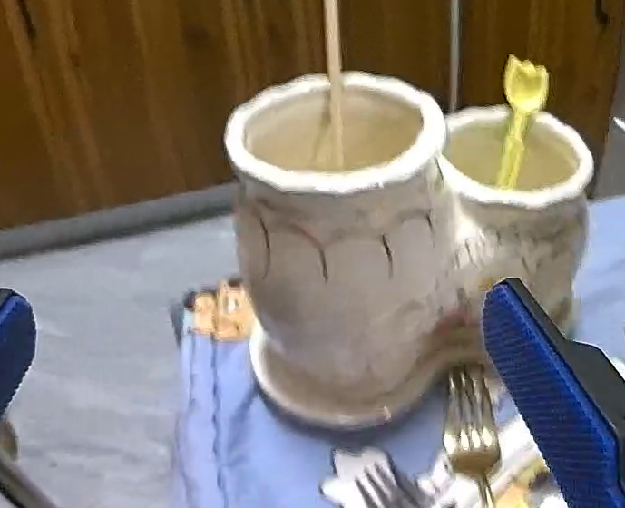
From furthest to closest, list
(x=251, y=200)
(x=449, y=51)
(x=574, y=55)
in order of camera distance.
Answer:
1. (x=449, y=51)
2. (x=574, y=55)
3. (x=251, y=200)

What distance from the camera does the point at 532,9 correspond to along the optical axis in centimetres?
82.6

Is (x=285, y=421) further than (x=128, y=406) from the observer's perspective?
No

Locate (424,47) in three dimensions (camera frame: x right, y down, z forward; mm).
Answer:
(244, -429, 1112)

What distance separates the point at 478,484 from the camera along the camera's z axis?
9.81 inches

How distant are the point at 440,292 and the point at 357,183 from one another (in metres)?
0.071

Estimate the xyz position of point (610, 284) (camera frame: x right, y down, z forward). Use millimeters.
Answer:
(192, 28, 327)

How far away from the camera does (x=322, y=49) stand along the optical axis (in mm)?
1049

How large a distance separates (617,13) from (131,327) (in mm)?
970

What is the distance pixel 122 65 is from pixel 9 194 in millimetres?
383

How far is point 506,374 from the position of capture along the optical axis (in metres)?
0.109

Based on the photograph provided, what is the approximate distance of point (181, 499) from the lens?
0.251m

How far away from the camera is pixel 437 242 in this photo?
0.215 metres

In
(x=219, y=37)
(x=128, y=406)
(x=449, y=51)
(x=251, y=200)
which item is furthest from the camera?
(x=449, y=51)

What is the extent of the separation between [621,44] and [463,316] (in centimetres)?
62.5

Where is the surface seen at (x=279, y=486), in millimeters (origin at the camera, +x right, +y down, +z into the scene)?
(-13, 115, 257)

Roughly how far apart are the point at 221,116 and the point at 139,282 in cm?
37.9

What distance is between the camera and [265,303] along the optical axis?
22.7cm

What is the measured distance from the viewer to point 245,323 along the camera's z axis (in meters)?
0.328

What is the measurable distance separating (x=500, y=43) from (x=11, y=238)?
3.620 ft

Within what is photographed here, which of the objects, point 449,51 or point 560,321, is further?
point 449,51

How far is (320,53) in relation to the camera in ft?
3.459

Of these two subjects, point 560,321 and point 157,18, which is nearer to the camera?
point 560,321
